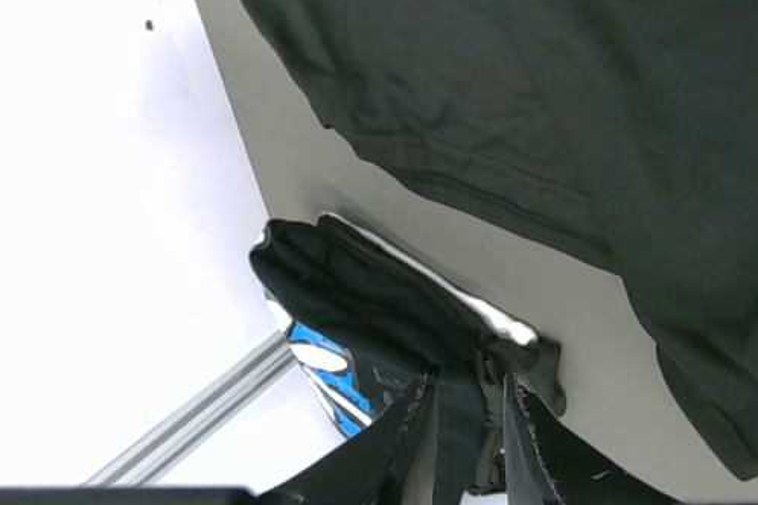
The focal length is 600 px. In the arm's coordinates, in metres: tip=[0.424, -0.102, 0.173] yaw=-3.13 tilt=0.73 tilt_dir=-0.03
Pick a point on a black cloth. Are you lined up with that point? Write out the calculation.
Black cloth: at (711, 122)
Spot straight below the gripper: (733, 143)
Error right in the picture ≈ -0.010 m
Error up in the picture ≈ 0.005 m
Picture right, in the arm's axes = (cos(yaw), sin(yaw)) = (cos(-3.13), sin(-3.13)) = (-1.000, -0.012)
Picture up, in the arm's axes = (-sin(yaw), cos(yaw)) = (0.012, -1.000)
Move = error right · picture right + error up · picture up = -0.010 · (-1.000, -0.012) + 0.005 · (0.012, -1.000) = (0.010, -0.005) m
Target = tip + move = (0.424, -0.102) + (0.010, -0.005) = (0.434, -0.107) m
Distance to move = √(0.010² + (-0.005)²) = 0.011 m
Lined up (within 0.02 m)? 0.011 < 0.02, so yes
